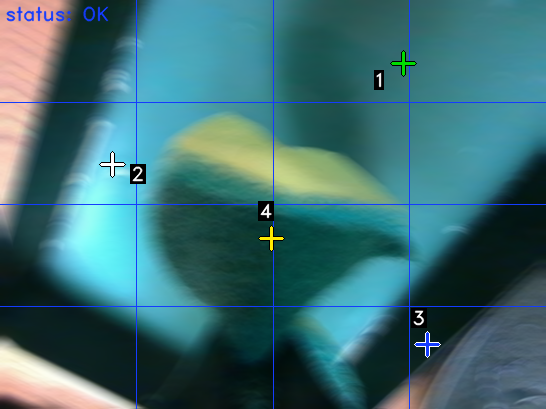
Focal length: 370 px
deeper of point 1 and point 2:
Point 2
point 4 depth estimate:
0.07 meters
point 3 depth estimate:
0.17 meters
